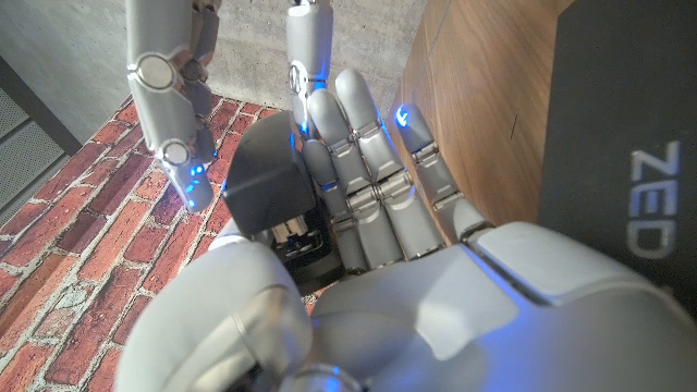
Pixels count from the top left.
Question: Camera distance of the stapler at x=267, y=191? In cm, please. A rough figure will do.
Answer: 8 centimetres

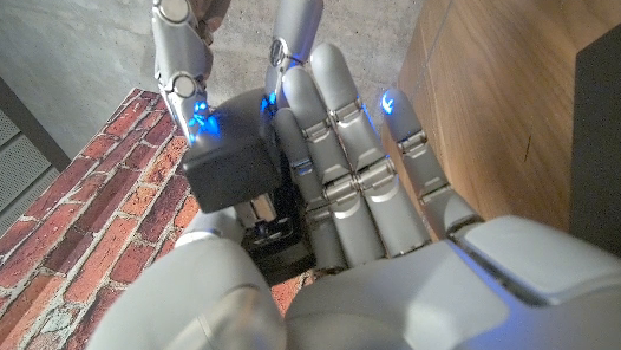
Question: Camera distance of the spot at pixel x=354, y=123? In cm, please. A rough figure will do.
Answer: 10 centimetres

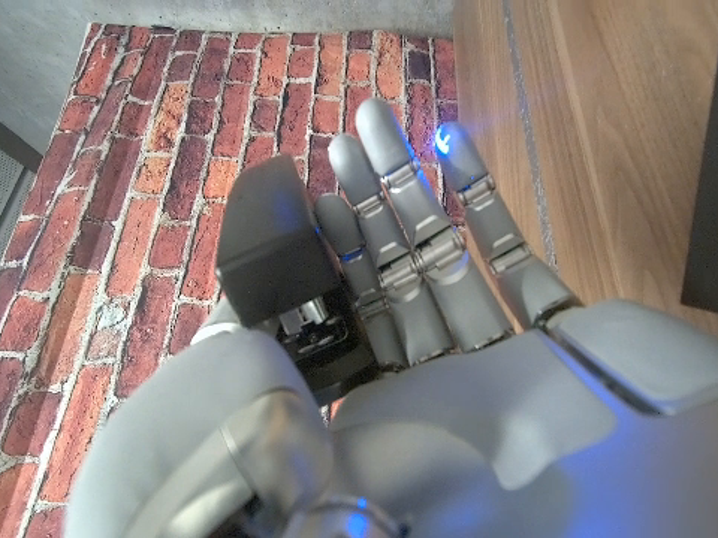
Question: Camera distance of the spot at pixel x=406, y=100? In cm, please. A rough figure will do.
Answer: 75 centimetres

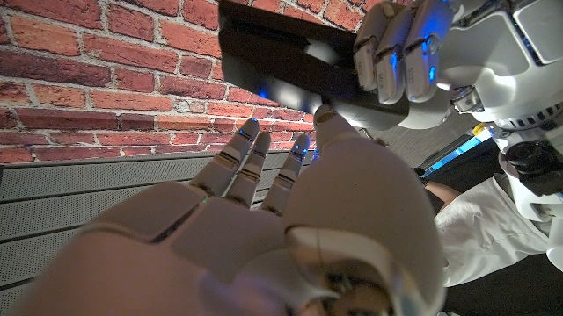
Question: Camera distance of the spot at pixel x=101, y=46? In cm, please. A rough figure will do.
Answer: 44 centimetres

